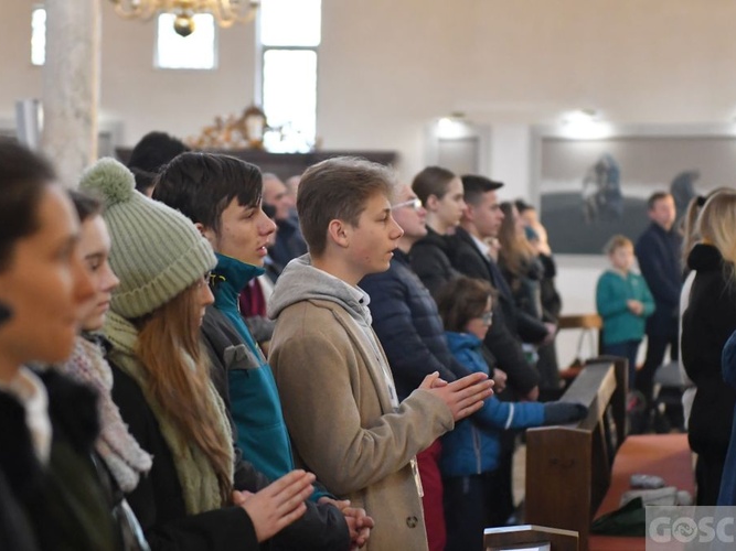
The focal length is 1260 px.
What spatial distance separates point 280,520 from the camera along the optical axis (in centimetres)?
256

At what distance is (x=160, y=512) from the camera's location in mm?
2440

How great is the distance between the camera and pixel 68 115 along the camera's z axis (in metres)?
8.00

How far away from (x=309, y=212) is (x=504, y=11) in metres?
13.4

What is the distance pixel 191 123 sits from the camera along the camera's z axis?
16.6 metres

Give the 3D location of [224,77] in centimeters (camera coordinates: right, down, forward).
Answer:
(-190, -262, 1664)

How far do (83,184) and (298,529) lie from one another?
2.96 ft

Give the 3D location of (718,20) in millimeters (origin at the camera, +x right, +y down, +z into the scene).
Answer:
(4393, -3198, 15748)

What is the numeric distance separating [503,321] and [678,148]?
1045 cm

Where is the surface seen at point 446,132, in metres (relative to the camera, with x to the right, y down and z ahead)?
(1.02, -1.86, 16.39)

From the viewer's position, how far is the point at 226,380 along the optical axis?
280 cm

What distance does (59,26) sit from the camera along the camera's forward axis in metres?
8.06

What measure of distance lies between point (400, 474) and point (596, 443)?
2.74 metres

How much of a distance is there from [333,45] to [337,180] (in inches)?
531

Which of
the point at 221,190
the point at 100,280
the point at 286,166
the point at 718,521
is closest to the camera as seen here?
the point at 100,280

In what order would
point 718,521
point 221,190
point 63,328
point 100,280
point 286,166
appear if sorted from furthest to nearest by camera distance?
point 286,166 → point 718,521 → point 221,190 → point 100,280 → point 63,328

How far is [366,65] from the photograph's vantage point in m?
16.5

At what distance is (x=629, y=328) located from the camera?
11.9 metres

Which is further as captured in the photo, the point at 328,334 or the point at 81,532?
the point at 328,334

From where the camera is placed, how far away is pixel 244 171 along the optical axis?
10.1ft

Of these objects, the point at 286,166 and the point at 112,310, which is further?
the point at 286,166

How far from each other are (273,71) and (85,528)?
622 inches

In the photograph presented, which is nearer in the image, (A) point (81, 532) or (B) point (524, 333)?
(A) point (81, 532)
